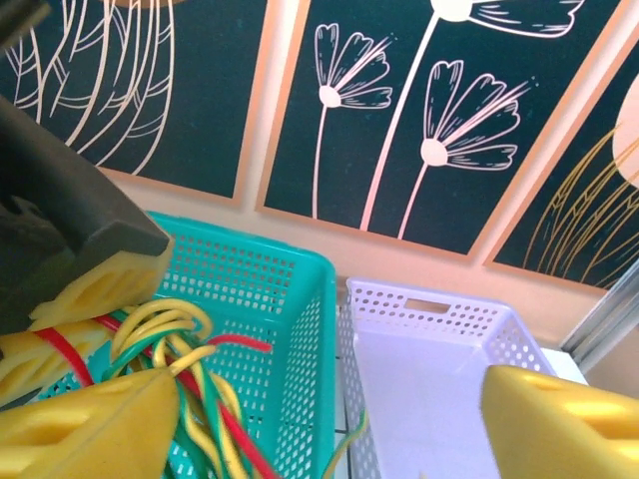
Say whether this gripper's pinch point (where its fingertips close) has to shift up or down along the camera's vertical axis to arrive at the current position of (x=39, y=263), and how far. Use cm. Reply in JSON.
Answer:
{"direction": "up", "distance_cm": 3.1}

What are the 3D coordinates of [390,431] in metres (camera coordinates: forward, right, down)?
(0.438, 0.080, 0.210)

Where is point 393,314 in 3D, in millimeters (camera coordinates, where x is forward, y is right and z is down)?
(546, 103, 98)

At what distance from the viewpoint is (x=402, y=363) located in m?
0.524

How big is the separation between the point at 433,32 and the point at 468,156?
0.509 ft

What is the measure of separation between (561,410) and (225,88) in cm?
46.5

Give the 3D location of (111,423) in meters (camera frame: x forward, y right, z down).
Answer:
(0.067, -0.036, 0.031)

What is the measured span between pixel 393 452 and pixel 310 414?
0.141m

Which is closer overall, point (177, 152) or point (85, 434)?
point (85, 434)

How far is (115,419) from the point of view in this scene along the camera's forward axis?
68mm

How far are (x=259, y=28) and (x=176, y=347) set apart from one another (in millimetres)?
414

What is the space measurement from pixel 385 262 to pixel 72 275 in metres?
0.545

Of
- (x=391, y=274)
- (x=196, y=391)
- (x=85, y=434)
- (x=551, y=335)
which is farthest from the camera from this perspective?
(x=551, y=335)

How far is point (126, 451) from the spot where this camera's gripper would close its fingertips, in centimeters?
4.4

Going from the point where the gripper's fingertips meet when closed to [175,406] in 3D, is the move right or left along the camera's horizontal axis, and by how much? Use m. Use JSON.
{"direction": "left", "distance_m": 0.035}

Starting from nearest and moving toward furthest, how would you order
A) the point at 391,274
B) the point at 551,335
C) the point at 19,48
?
the point at 19,48 → the point at 391,274 → the point at 551,335

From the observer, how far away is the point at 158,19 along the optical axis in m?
0.416

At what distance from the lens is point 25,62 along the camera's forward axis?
44.1 cm

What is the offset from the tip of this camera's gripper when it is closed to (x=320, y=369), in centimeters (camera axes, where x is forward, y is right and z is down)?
(26.6, 0.0, 8.1)

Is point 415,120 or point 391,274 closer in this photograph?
point 415,120

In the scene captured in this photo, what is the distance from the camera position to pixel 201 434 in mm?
89

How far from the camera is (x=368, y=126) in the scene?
479 millimetres

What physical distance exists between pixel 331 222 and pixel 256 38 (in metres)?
0.247

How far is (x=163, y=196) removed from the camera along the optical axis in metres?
0.533

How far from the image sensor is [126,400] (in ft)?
0.244

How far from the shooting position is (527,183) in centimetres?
52.0

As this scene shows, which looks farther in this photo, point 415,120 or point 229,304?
point 229,304
